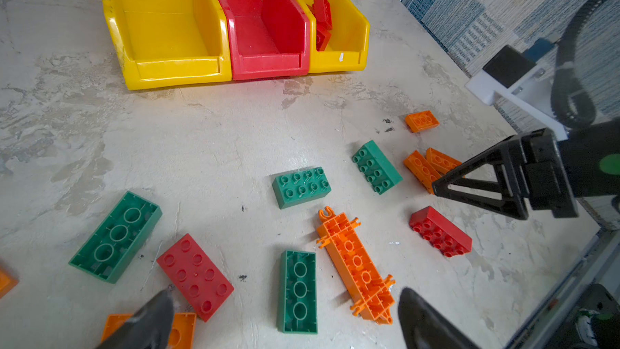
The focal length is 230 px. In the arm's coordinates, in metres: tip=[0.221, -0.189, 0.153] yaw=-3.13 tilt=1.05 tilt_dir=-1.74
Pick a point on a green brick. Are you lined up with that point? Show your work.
Green brick: pixel (296, 291)
Going straight down, the gripper lands at: (238, 312)
Error right in the picture: about 0.052 m
Error up in the picture: about 0.016 m
Picture right, in the arm's axes = (cos(yaw), sin(yaw)) = (cos(-3.13), sin(-3.13)) = (-1.000, -0.012)
Picture up, in the arm's axes = (-sin(yaw), cos(yaw)) = (0.012, -1.000)
Move = error right * picture right + error up * picture up = 0.052 * (-1.000, -0.012) + 0.016 * (0.012, -1.000) = (-0.052, -0.017) m
New position = tip + move = (0.221, -0.189) + (-0.052, -0.017) = (0.169, -0.206) m
Length of the move = sqrt((-0.052)^2 + (-0.017)^2) = 0.055 m
Lined up (within 0.02 m)? 0.055 >= 0.02, so no
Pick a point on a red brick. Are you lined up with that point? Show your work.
Red brick: pixel (195, 276)
Going straight down, the gripper lands at: (238, 312)
Error right in the picture: about -0.040 m
Error up in the picture: about 0.024 m
Picture right, in the arm's axes = (cos(yaw), sin(yaw)) = (cos(-3.13), sin(-3.13)) = (-1.000, -0.012)
Picture up, in the arm's axes = (-sin(yaw), cos(yaw)) = (0.012, -1.000)
Move = error right * picture right + error up * picture up = -0.040 * (-1.000, -0.012) + 0.024 * (0.012, -1.000) = (0.040, -0.024) m
New position = tip + move = (0.221, -0.189) + (0.040, -0.024) = (0.261, -0.213) m
Length of the move = sqrt(0.040^2 + (-0.024)^2) = 0.047 m
Lined up (within 0.02 m)? 0.047 >= 0.02, so no
